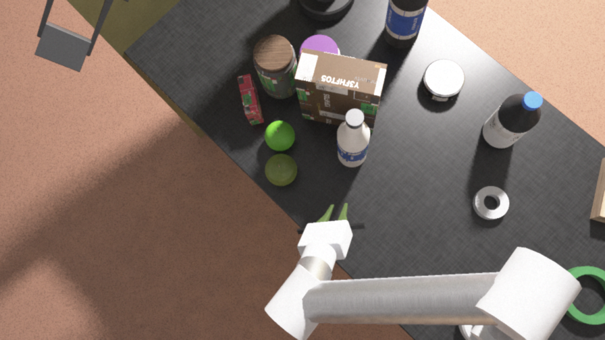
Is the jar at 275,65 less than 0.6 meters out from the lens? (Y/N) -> N
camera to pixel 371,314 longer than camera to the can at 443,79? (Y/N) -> N
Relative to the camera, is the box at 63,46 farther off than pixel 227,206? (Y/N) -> N
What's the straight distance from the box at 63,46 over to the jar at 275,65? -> About 0.374 meters apart.
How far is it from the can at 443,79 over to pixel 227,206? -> About 0.941 meters apart.
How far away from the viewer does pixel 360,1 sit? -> Roughly 1.117 meters.
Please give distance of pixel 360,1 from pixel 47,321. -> It comes to 1.453 meters.
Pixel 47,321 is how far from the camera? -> Roughly 1.676 meters.
